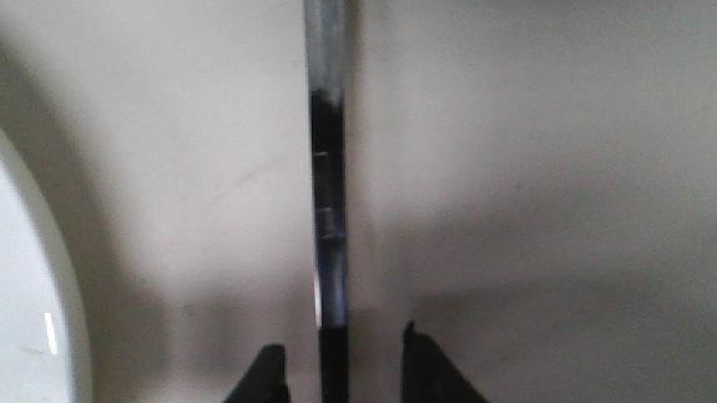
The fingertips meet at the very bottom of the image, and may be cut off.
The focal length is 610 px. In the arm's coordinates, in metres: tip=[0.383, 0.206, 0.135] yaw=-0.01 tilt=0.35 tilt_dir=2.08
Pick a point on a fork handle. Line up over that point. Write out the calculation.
Fork handle: at (329, 233)
Going straight down, the gripper lands at: (362, 363)
Error right in the picture ≈ -0.005 m
Error up in the picture ≈ 0.028 m
Picture right, in the arm's axes = (cos(yaw), sin(yaw)) = (cos(-0.01), sin(-0.01)) = (1.000, -0.010)
Picture up, in the arm's axes = (-sin(yaw), cos(yaw)) = (0.010, 1.000)
Move = error right * picture right + error up * picture up = -0.005 * (1.000, -0.010) + 0.028 * (0.010, 1.000) = (-0.005, 0.028) m
Goal = tip + move = (0.383, 0.206) + (-0.005, 0.028) = (0.378, 0.234) m
Length of the move = sqrt((-0.005)^2 + 0.028^2) = 0.028 m
Lined up before moving (within 0.02 m)? 0.028 >= 0.02, so no
